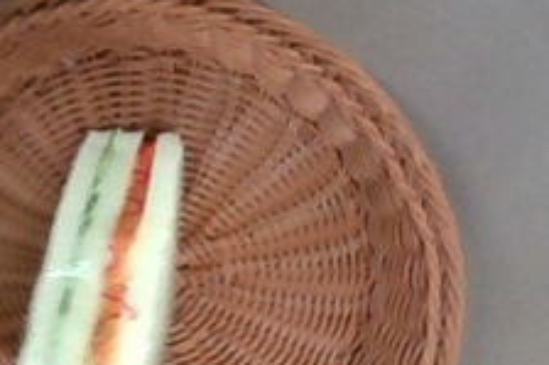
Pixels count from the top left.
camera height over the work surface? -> 45.0cm.
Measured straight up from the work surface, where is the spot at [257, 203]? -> 1.8cm.
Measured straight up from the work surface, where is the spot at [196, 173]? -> 1.8cm.
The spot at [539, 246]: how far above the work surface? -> 0.0cm.
